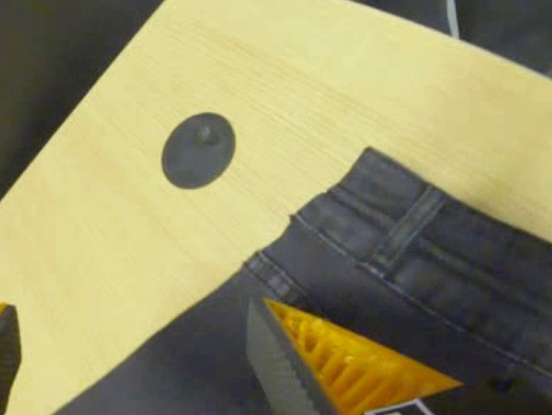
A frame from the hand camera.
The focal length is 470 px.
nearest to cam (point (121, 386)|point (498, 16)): point (121, 386)
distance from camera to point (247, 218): 10.5 inches
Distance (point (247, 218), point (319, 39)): 5.4 inches
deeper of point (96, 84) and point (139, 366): point (96, 84)
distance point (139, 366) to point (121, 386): 0.9 inches
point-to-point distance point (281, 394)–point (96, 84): 13.8 inches
